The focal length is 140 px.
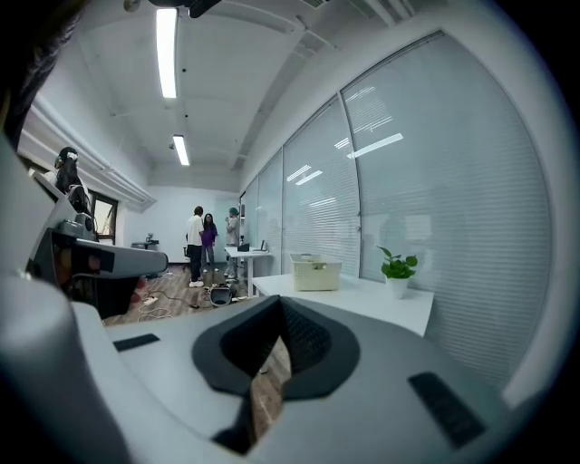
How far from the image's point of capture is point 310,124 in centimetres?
131.8

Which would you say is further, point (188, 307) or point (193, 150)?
point (193, 150)

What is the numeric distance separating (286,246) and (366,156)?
127.0 centimetres

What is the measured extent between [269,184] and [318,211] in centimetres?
132.3

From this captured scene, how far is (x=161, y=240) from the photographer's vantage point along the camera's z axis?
3.19 meters

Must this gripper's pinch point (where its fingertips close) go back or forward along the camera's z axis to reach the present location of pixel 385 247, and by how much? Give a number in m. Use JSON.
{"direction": "forward", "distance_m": 0.597}

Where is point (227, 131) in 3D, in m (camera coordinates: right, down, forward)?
(-1.307, -2.301, 2.646)

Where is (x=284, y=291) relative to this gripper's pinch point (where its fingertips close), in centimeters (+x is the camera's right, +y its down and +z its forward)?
(0.6, 23.9, 52.4)

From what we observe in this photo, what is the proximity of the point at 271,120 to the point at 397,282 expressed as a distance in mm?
3076

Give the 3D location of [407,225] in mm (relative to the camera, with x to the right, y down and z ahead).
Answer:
(666, -31, 598)

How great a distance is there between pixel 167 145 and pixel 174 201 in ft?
5.26

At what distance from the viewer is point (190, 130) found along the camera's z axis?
7.556 ft

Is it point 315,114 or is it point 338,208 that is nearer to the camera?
point 338,208

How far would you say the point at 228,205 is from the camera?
4193 millimetres

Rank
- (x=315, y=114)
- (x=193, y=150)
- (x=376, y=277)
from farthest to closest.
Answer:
(x=193, y=150), (x=315, y=114), (x=376, y=277)

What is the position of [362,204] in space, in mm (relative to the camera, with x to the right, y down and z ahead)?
(527, -181, 851)

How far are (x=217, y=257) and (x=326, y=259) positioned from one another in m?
3.97

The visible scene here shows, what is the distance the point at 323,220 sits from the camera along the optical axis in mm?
1162

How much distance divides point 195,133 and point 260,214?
8.295ft

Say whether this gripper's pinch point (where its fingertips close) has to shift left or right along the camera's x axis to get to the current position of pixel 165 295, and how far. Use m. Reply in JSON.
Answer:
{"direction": "left", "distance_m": 1.909}

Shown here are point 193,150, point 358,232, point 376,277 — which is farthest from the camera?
point 193,150

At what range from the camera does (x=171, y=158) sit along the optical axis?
3050 millimetres

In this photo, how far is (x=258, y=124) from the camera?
256.3 centimetres

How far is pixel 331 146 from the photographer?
3.517ft

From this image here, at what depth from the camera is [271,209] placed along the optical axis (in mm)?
2141

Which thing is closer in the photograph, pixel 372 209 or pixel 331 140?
pixel 372 209

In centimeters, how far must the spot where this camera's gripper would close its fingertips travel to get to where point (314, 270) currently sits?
55.1
